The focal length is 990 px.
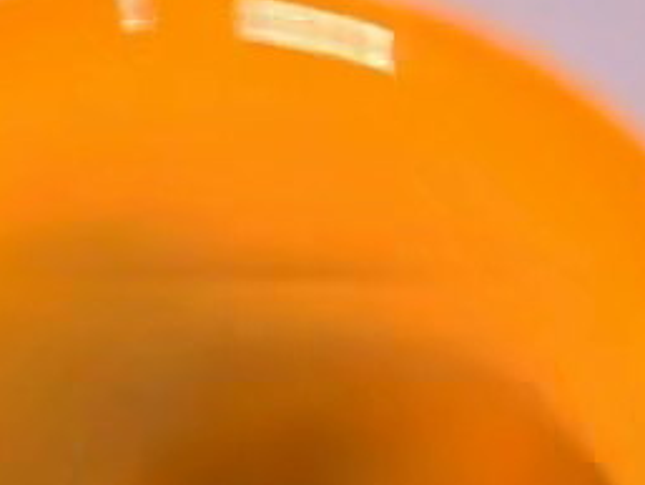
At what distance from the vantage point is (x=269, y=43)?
240 millimetres

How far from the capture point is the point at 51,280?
7.53 inches

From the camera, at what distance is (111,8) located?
23.0cm

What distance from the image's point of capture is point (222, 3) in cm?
23.7

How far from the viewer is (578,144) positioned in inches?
9.08

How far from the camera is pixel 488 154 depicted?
0.233 metres

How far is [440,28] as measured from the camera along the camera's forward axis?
0.793 ft
